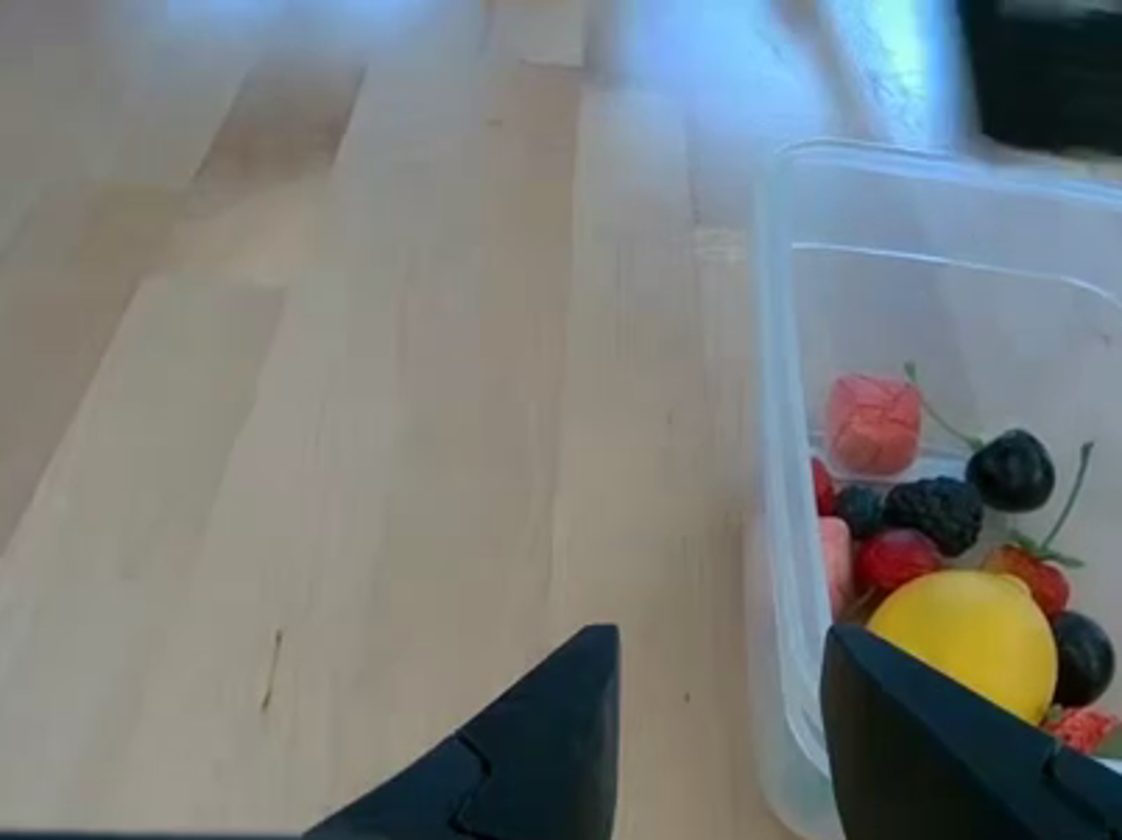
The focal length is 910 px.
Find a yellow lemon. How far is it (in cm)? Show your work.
Position in the image: (964, 618)
Edges: (907, 584), (1056, 671)
Span in pixels = √((1056 − 907)² + (671 − 584)²) = 173 px
True span ≈ 4.2 cm
Distance from the camera = focal length × true span ÷ span in pixels = 910 × 4.2 ÷ 173 = 22.1 cm
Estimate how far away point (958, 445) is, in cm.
31.2
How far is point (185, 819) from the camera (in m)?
0.204
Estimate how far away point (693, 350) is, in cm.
32.3
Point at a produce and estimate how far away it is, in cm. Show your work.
Position in the image: (933, 506)
Edges: (898, 486), (978, 532)
Span in pixels = √((978 − 898)² + (532 − 486)²) = 92 px
True span ≈ 2.7 cm
Distance from the camera = focal length × true span ÷ span in pixels = 910 × 2.7 ÷ 92 = 26.7 cm
